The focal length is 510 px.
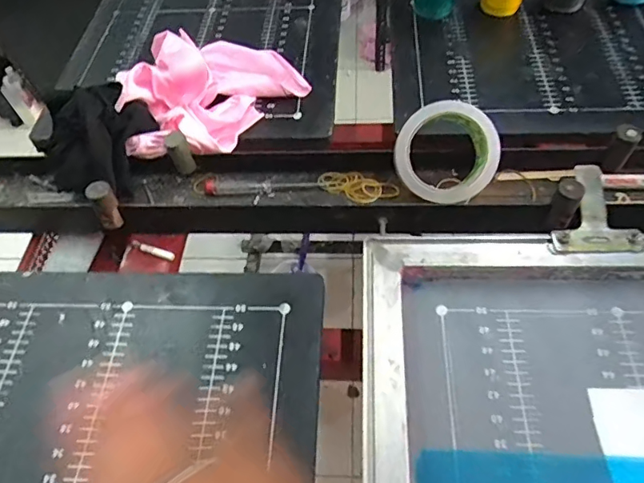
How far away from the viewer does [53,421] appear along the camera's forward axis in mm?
448

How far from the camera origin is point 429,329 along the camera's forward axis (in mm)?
469

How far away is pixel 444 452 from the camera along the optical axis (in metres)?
0.412

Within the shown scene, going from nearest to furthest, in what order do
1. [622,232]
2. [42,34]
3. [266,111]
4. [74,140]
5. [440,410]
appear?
1. [440,410]
2. [622,232]
3. [74,140]
4. [266,111]
5. [42,34]

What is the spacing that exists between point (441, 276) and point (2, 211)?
1.630 feet

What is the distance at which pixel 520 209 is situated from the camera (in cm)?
49.9

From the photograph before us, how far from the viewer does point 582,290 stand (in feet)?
1.573

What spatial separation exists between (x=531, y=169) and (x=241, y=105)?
36.6 cm

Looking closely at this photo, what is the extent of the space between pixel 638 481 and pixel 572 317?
5.68 inches

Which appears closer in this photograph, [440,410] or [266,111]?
[440,410]

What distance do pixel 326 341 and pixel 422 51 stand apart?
44.2cm

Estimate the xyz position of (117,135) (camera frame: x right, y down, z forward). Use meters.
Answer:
(-0.229, -0.119, 0.568)

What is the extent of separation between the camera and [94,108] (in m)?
0.567

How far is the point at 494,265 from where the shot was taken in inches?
18.81

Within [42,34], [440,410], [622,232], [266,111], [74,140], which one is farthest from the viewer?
[42,34]

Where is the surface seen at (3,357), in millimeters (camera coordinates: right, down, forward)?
(-307, 112, 490)

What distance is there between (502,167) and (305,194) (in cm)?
22.2

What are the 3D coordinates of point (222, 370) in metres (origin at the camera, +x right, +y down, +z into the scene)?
(-0.091, 0.118, 0.465)

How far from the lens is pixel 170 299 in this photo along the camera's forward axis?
514mm

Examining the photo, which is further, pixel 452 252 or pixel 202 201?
pixel 202 201

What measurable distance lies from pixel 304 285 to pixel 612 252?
0.293m

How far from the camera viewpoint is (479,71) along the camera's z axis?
0.687m

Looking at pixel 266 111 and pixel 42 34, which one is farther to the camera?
pixel 42 34
